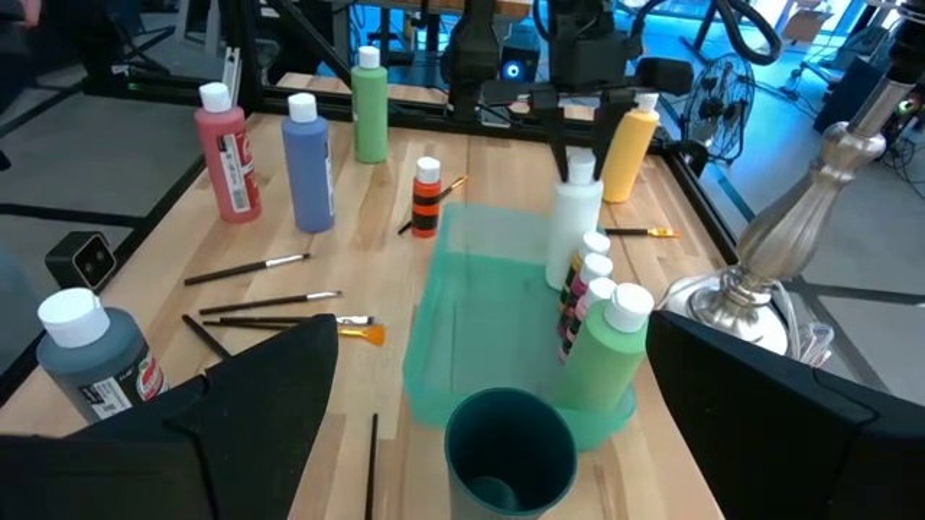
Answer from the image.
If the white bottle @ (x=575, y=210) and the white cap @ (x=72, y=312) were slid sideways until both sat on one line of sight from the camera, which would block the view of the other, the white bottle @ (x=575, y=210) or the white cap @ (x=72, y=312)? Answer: the white cap
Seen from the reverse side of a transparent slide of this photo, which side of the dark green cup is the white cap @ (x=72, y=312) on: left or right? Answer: right
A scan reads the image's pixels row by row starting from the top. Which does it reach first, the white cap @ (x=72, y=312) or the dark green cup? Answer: the white cap
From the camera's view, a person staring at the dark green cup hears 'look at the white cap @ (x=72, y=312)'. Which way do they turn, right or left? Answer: left
